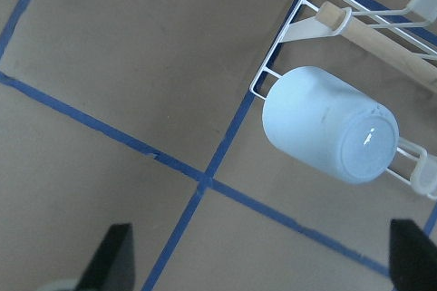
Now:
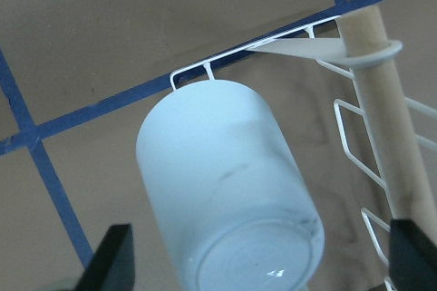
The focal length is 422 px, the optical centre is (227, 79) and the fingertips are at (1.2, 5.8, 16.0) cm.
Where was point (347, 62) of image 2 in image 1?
[335, 32]
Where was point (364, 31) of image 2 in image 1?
[330, 17]
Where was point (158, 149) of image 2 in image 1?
[283, 132]
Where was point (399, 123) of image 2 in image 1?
[377, 43]
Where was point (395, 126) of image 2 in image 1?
[377, 44]
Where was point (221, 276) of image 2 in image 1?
[355, 161]
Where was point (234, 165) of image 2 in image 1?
[323, 111]
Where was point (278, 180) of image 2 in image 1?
[349, 102]
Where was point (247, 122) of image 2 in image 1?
[313, 87]
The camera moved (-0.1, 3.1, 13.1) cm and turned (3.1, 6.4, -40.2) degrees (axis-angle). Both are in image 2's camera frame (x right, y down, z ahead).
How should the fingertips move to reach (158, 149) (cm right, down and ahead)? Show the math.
Same point in image 1: (283, 132)
Lens distortion: small
Without the rotation = (283, 132) rotated by (-3.1, -6.4, 40.2) degrees = (184, 161)
Shift in x = 184 - 158 = 26 px
Pixels from centre = 184 - 227 = -43 px
Depth = (focal length * move right - pixels from centre * move ahead) / shift = (422 * (-0.1) - (-43) * 13.1) / 26 = (-42.2 - (-563.3)) / 26 = 521.1 / 26 = 20.0 cm
Right of the camera = (x - centre x) * depth / focal length = (158 - 227) * 20.0 / 422 = -3.3 cm
Down from the camera = (y - centre y) * depth / focal length = (149 - 79) * 20.0 / 422 = 3.3 cm
From the fingertips = (right, down, depth) - fingertips = (-3.3, 3.3, 20.0) - (1.2, 5.8, 16.0) = (-4.5, -2.5, 4.0) cm
If I closed now, would that point be between the fingertips? no
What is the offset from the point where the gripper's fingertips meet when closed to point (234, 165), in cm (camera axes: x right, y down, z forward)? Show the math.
Same point in image 1: (323, 111)
Lens distortion: small
Without the rotation = (323, 111) rotated by (-3.1, -6.4, 40.2) degrees = (228, 170)
Shift in x = 228 - 234 = -6 px, too small to triangulate
Estimated depth: about 16.5 cm
Right of the camera = (x - centre x) * depth / focal length = (234 - 227) * 16.5 / 422 = 0.3 cm
Down from the camera = (y - centre y) * depth / focal length = (165 - 79) * 16.5 / 422 = 3.4 cm
From the fingertips = (right, down, depth) - fingertips = (0.3, 3.4, 16.5) - (1.2, 5.8, 16.0) = (-0.9, -2.4, 0.5) cm
If I closed now, would that point be between the fingertips? no
